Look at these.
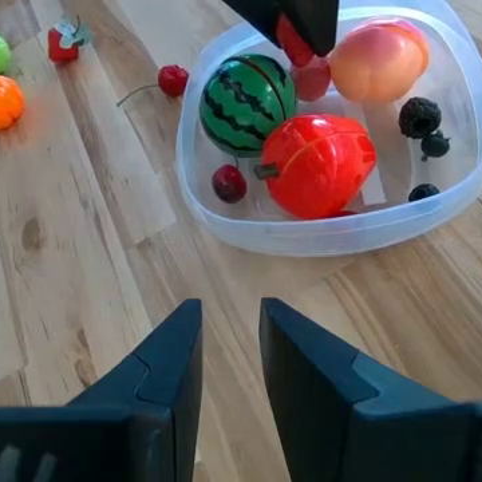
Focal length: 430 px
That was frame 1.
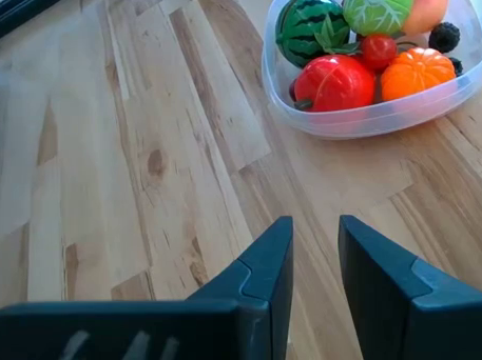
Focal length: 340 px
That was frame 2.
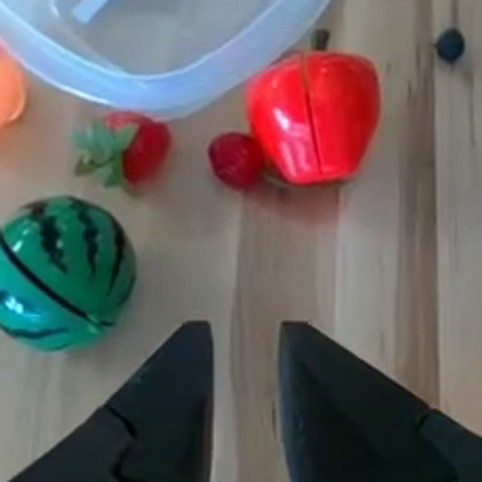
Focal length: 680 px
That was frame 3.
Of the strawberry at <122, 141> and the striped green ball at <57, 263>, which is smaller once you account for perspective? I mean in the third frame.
strawberry
